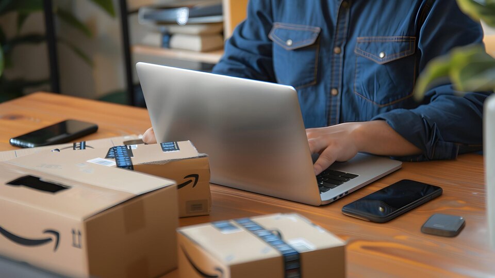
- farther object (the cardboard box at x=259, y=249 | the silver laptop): The silver laptop.
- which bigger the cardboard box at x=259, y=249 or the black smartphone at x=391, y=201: The cardboard box.
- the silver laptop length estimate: 0.34 m.
